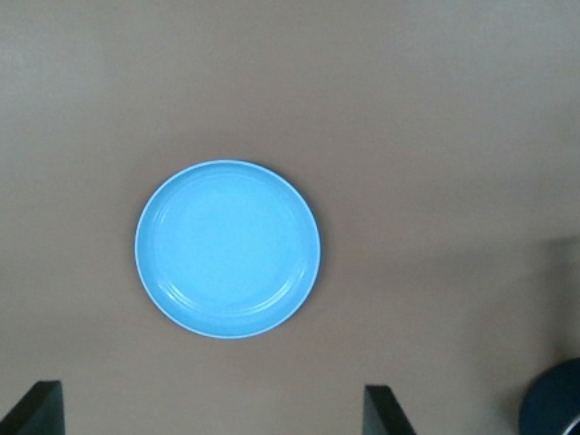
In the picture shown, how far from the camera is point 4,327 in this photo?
22.76 inches

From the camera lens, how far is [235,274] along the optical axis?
56.8 centimetres

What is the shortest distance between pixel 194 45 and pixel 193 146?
10.4cm

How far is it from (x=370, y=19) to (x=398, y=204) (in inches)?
7.69

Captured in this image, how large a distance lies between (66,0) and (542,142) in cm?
51.8

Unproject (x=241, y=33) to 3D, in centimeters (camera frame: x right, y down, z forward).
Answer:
(-5.1, -18.9, 51.9)

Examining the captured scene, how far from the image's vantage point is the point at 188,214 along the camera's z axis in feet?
1.804

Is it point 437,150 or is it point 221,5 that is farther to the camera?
point 437,150

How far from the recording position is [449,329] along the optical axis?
1.974 feet

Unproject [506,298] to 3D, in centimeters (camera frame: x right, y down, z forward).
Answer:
(24.4, 9.1, 59.6)

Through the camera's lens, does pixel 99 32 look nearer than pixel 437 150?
Yes

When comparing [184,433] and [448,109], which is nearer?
[448,109]

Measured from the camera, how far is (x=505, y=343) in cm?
60.8

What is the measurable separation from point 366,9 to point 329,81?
0.079m

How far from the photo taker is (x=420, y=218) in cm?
57.1

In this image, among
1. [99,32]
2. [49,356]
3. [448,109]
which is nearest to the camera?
[99,32]

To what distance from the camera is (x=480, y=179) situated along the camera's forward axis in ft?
1.851

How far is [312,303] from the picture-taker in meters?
0.588

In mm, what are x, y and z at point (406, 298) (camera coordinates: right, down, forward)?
(130, 91, 591)

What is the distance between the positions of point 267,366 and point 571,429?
1.054 feet

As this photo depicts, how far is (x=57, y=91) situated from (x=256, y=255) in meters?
0.277

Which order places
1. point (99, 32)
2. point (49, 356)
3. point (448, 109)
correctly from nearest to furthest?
point (99, 32) < point (448, 109) < point (49, 356)

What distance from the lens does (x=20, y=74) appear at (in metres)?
0.517
